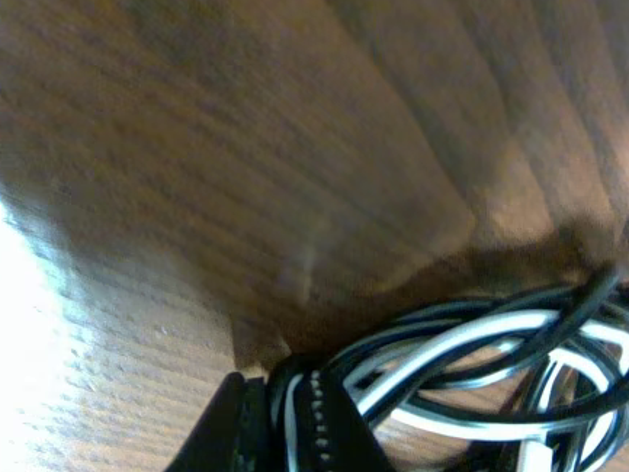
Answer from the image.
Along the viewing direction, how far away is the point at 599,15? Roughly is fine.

~9 centimeters

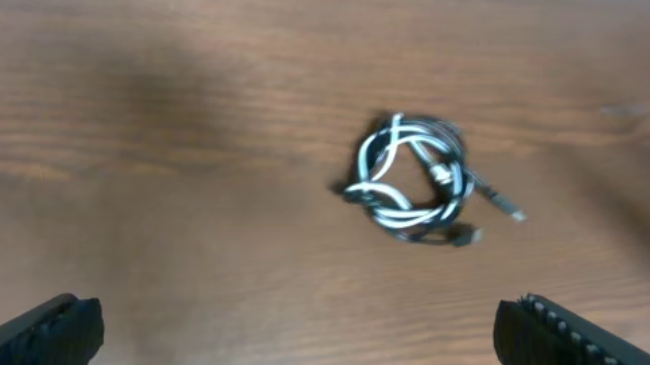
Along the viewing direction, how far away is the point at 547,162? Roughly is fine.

~47 centimeters

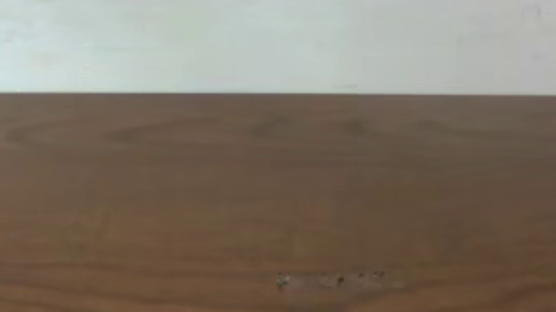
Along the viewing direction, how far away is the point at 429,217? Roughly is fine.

~42 centimeters

